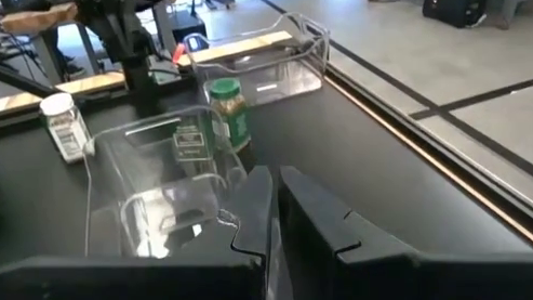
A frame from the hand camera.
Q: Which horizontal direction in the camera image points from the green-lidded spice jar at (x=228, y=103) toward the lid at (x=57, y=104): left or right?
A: Left
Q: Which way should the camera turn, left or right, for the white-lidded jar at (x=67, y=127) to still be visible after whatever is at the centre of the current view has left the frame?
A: Left
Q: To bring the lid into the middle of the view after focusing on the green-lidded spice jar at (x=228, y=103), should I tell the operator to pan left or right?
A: Left
